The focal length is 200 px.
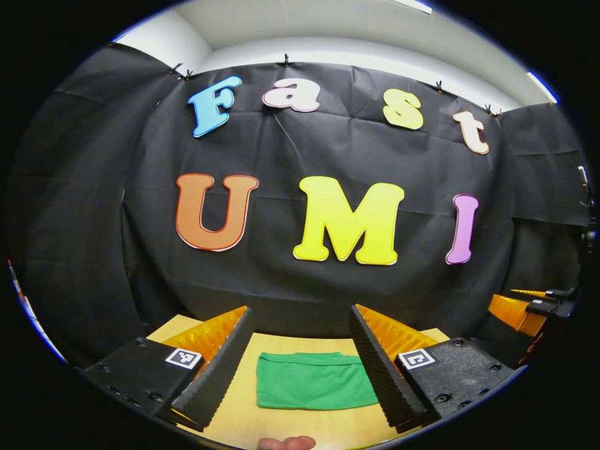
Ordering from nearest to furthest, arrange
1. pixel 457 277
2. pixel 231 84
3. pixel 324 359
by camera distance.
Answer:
pixel 324 359 < pixel 457 277 < pixel 231 84

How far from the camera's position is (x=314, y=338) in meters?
0.616

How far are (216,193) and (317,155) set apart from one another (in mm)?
372

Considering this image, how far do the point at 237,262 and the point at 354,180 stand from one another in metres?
0.488

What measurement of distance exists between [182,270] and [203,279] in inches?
3.75

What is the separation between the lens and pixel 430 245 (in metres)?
0.581

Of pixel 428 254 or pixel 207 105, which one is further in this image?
pixel 207 105

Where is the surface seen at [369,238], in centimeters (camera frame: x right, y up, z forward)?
(21.6, -4.8, 59.8)

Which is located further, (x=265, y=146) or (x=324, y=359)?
(x=265, y=146)

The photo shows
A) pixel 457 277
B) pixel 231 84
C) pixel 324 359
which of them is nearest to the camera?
pixel 324 359

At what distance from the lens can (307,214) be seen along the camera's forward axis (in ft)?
2.035

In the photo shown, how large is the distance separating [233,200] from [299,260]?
0.310 meters

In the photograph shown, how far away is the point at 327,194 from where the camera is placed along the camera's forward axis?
2.020 ft

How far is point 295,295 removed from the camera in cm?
61.6

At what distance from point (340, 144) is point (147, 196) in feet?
2.417

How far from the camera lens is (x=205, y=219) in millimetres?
638

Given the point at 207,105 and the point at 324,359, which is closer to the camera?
the point at 324,359

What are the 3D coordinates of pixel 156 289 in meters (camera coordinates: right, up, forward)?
(-0.580, -0.288, 0.613)

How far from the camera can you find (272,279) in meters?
0.623

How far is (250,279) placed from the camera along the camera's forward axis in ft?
2.056

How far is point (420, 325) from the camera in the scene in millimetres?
587

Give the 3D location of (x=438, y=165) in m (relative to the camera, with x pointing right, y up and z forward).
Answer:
(0.524, 0.259, 0.598)

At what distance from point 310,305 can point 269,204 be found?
401 mm
